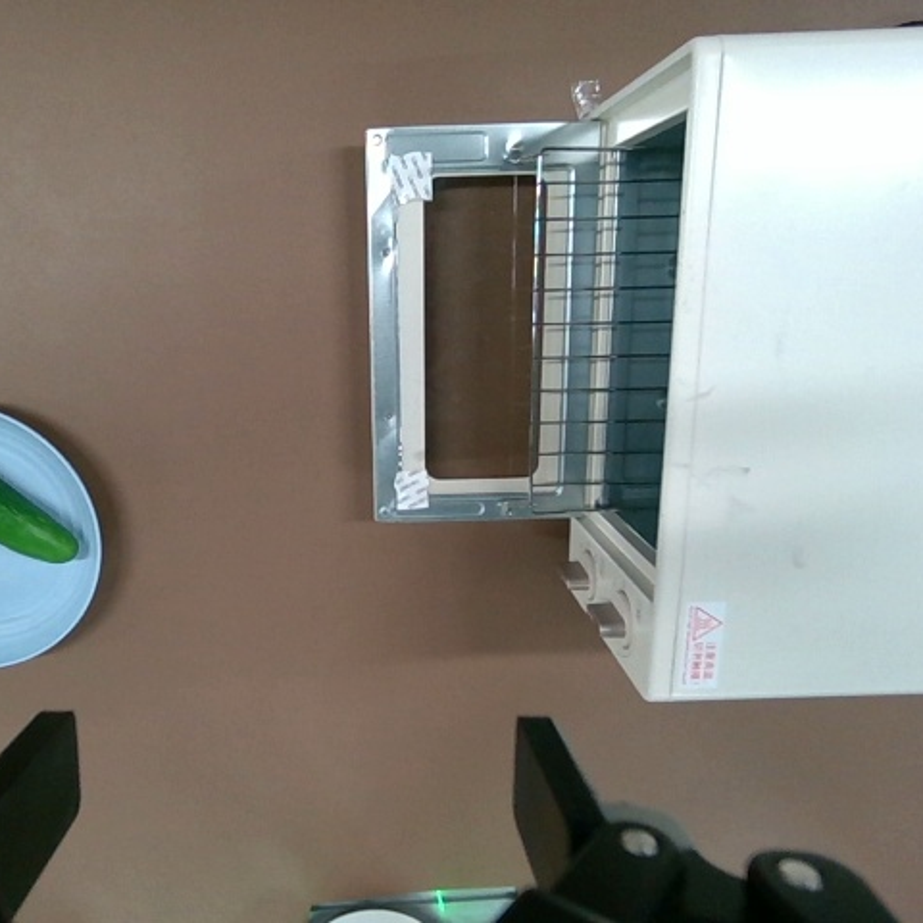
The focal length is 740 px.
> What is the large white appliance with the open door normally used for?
Baking or toasting food
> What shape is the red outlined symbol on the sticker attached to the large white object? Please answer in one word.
Triangle
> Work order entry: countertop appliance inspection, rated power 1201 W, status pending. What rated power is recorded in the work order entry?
1201 W
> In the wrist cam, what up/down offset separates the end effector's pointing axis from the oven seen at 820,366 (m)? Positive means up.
+0.074
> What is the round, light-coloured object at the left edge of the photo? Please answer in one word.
Plate
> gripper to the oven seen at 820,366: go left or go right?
right
